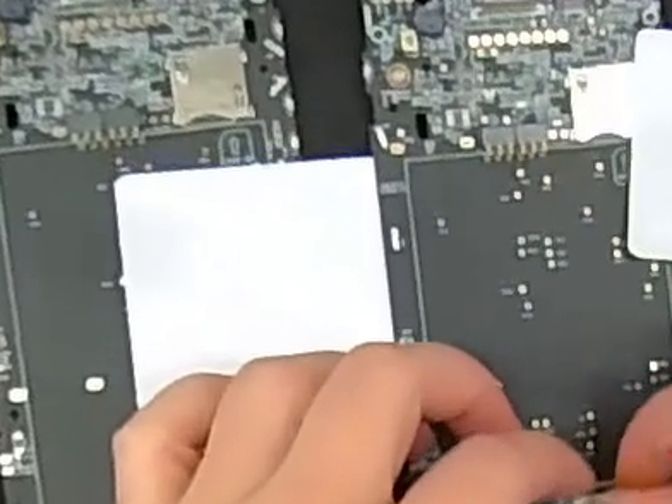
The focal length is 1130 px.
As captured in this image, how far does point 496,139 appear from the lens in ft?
0.861

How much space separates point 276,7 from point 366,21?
2.1cm

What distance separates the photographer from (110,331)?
261mm

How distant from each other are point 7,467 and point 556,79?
0.491 feet

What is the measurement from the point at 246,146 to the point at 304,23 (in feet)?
0.105

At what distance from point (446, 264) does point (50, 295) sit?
3.43 inches

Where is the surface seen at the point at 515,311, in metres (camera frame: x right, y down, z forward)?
(0.041, 0.014, 0.258)

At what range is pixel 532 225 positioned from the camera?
0.853 ft

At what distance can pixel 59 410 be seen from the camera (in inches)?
10.29

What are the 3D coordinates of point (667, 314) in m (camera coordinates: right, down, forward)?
(0.078, 0.014, 0.257)

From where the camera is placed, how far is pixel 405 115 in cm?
26.4

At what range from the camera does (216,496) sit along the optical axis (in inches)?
8.48

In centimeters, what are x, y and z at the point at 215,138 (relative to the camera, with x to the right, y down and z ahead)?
(-2.6, -2.5, 26.8)

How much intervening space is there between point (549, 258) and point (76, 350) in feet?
0.352

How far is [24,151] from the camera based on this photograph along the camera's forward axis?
0.883 feet

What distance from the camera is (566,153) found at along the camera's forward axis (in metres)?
0.262

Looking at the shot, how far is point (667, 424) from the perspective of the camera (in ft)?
0.716
